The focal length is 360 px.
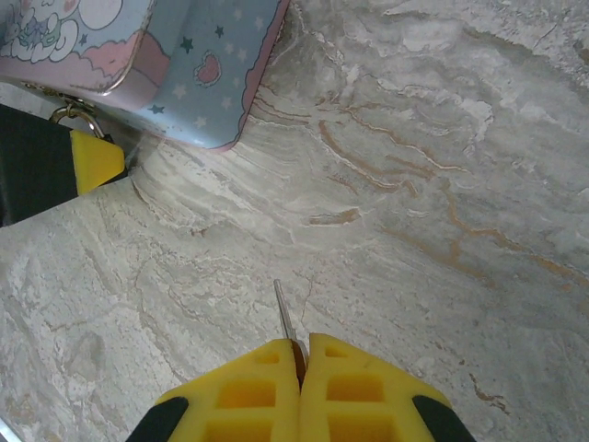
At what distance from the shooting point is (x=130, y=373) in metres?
0.206

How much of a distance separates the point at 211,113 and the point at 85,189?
0.269 feet

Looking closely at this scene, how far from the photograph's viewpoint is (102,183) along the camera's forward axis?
0.682 ft

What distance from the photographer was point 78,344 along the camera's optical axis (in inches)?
9.08

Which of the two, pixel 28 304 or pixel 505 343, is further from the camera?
pixel 28 304

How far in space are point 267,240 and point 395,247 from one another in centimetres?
6.3

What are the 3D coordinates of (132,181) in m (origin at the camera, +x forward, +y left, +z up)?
(0.236, 0.107, 0.026)

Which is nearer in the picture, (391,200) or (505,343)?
(505,343)

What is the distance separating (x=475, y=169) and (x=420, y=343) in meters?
0.072

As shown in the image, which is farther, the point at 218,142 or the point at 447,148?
the point at 218,142

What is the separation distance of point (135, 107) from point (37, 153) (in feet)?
0.218

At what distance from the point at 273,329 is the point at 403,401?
11.3cm

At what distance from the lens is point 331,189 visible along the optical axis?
16.9 centimetres

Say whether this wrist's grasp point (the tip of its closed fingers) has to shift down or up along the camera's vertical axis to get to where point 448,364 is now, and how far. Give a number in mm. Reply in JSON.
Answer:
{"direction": "down", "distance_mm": 18}

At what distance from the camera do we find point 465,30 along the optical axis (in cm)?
15.4

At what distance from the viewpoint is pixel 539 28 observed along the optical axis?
0.460 feet

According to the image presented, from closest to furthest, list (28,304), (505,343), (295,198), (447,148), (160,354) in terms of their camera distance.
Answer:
(505,343), (447,148), (295,198), (160,354), (28,304)

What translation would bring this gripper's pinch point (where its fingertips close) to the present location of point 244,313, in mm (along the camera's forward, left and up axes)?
(85, 27, -10)

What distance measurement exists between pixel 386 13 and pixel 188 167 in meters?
0.135

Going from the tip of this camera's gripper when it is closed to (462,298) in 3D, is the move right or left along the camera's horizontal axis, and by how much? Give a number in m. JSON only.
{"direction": "right", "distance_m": 0.062}

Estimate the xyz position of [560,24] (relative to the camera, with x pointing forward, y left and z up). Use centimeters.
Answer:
(13.7, -10.2, 7.6)

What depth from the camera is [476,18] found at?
152 millimetres

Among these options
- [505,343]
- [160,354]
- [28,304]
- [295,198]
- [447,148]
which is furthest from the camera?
[28,304]

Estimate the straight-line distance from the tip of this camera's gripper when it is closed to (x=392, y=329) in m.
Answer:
0.065

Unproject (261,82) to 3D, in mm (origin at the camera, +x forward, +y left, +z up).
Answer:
(200, 19, 78)

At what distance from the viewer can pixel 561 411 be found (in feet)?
0.382

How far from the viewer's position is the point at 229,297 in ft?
0.604
